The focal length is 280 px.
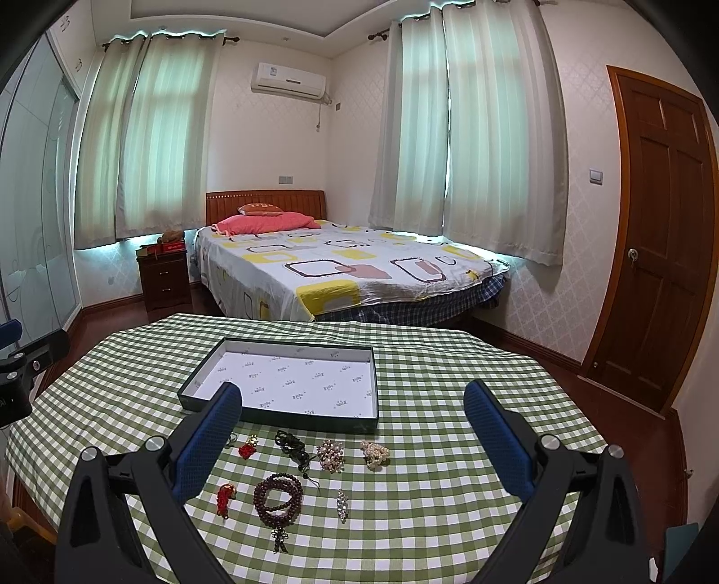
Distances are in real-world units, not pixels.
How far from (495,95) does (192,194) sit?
2559 millimetres

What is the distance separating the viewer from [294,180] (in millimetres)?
2801

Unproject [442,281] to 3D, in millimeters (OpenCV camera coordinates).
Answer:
(420, -122, 1204)

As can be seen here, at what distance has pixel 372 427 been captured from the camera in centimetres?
37.7

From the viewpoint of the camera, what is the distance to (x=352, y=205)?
8.988 ft

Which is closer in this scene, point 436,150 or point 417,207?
point 436,150

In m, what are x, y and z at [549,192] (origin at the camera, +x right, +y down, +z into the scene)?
(1.147, -0.669, 1.171)

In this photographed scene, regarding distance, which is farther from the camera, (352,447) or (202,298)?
(202,298)

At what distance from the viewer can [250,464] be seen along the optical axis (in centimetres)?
31.2

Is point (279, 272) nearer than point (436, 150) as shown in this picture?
Yes

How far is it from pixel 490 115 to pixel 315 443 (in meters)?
1.984

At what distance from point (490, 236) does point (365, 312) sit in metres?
1.157

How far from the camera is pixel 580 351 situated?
1.257 m

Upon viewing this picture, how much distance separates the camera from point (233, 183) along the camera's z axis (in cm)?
239.8

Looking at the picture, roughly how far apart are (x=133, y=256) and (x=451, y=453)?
2768 millimetres

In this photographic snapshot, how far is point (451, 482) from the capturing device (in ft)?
0.962

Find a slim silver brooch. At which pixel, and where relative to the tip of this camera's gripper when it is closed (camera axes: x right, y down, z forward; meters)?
(343,504), offset (-0.009, 0.195, 0.136)

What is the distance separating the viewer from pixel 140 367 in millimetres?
475
